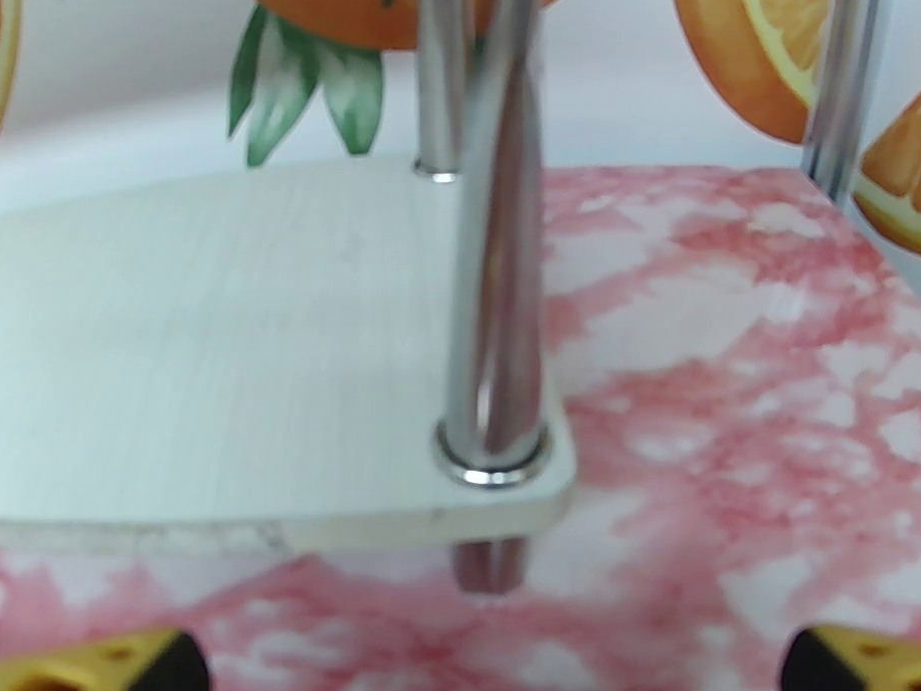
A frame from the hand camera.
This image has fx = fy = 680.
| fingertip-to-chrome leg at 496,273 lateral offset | left 2 mm |
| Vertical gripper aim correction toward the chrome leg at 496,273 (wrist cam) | up |
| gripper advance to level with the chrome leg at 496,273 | 62 mm |
